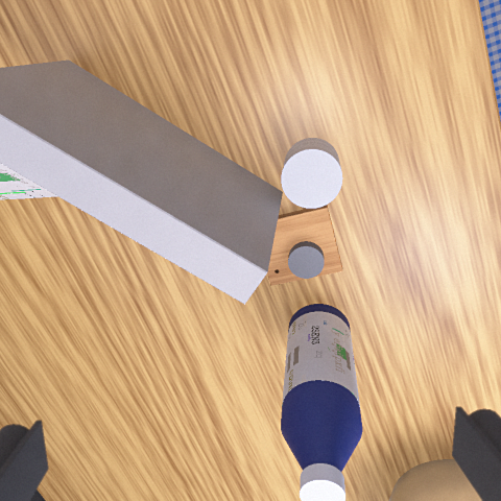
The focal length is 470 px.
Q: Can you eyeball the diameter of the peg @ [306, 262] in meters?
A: approx. 0.033 metres
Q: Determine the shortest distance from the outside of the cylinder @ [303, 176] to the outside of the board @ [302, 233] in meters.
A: approx. 0.014 metres
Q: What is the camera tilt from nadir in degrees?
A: approx. 26 degrees
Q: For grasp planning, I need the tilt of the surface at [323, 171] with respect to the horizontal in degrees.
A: approx. 0 degrees
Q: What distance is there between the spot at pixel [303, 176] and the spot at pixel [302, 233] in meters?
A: approx. 0.072 metres
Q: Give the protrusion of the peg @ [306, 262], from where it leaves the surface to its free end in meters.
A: approx. 0.012 metres
